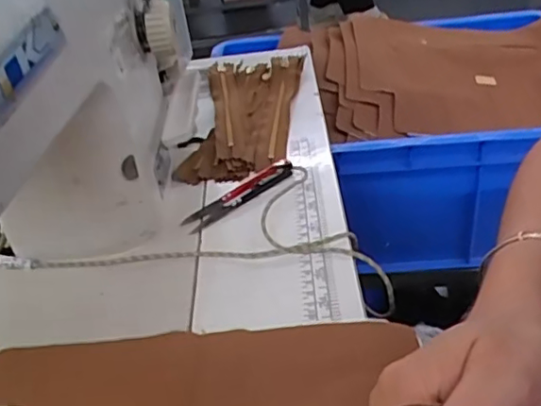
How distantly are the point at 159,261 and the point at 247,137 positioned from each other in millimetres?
159

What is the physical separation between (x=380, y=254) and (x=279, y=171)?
29.7 centimetres

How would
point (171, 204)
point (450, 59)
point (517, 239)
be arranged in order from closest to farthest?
point (517, 239)
point (171, 204)
point (450, 59)

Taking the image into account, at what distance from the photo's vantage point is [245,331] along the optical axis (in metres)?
0.360

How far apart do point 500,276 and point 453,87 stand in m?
0.489

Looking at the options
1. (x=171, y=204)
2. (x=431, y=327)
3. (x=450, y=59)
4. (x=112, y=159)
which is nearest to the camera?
(x=112, y=159)

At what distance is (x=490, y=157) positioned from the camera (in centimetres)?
64.1

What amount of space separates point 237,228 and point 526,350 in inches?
9.67

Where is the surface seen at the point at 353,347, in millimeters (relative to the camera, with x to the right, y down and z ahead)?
(49, 86, 344)

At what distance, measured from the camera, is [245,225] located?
44.3cm

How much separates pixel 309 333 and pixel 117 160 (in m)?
0.169

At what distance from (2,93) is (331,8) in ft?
7.985

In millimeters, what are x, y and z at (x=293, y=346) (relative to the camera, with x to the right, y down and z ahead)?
(14, 86, 348)

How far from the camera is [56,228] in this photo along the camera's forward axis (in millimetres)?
410

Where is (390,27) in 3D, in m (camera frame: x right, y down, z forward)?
(0.169, -0.248, 0.823)

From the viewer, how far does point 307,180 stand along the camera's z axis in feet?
1.558

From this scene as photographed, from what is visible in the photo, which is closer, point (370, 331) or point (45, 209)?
point (370, 331)

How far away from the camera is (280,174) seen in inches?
19.06

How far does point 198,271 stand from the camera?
1.356 feet

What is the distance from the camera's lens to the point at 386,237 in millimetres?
722

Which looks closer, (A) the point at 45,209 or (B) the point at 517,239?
(B) the point at 517,239

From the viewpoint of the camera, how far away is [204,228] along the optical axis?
0.445 meters

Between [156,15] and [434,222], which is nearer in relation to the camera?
[156,15]
